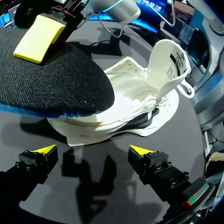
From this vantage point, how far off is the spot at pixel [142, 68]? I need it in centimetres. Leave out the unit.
13.5
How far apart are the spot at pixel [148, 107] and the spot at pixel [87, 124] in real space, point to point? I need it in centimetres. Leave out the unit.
7.4
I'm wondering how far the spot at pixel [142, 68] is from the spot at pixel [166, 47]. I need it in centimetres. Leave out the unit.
5.3
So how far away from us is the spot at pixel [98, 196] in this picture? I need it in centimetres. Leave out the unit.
13.5
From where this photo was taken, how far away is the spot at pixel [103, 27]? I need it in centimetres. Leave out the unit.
47.8
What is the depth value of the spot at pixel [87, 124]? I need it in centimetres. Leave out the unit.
10.8
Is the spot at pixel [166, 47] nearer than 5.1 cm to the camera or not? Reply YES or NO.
NO
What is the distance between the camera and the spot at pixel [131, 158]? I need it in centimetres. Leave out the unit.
10.7
